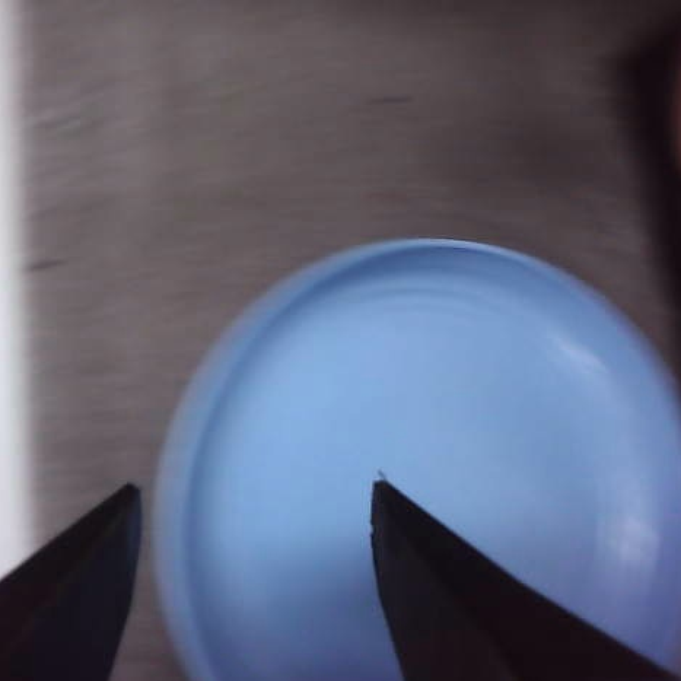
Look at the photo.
Lining my fingers up with the blue plate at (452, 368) takes a sideways move of 3 inches to the right.
